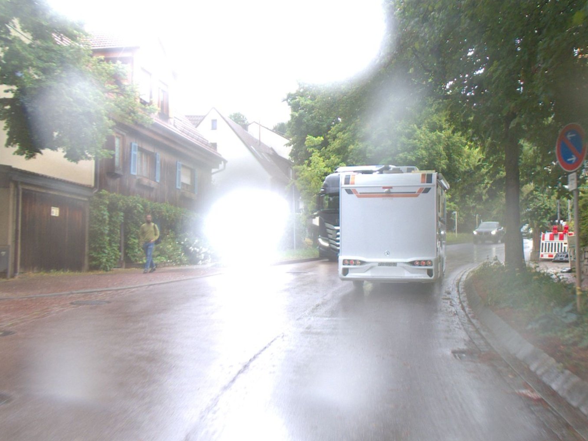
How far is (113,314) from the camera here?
12.2 meters

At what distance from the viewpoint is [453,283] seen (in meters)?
17.9

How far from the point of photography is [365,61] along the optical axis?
13535 mm

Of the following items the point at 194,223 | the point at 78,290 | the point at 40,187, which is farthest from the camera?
the point at 194,223

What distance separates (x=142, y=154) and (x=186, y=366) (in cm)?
2181

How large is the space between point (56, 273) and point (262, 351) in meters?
14.3

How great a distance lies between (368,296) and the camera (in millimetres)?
15300

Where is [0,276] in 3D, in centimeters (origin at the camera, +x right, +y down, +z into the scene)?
(-792, 144, 1937)

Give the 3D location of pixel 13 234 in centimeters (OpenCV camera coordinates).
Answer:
(-762, 36, 1952)

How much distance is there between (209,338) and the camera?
9.57 metres

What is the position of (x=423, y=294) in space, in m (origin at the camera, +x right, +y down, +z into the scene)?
(2.81, 1.54, 15.16)

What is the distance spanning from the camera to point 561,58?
7365mm

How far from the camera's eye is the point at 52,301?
47.1ft

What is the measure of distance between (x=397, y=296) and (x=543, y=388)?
8.65 meters

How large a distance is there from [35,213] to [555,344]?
653 inches

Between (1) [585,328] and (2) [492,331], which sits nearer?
(1) [585,328]

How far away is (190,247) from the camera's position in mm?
28975

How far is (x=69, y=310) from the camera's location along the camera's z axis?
1278cm

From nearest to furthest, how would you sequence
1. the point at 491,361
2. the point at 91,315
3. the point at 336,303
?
the point at 491,361 < the point at 91,315 < the point at 336,303

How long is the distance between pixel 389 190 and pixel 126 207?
12.9m

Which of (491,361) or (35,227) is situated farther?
(35,227)

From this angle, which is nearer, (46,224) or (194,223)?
(46,224)

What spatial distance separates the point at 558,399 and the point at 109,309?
8.88m
